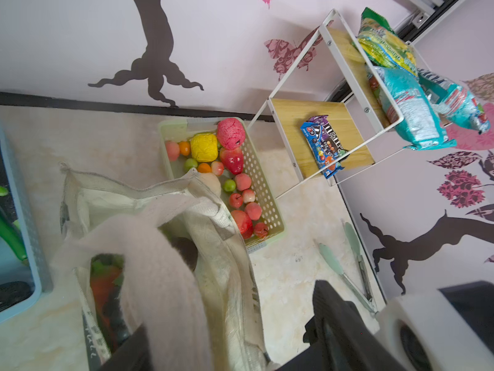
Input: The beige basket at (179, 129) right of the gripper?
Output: no
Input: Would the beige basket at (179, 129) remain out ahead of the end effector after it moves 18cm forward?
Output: yes
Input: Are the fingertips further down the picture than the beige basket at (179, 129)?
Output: yes
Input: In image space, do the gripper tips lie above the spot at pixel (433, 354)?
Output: yes
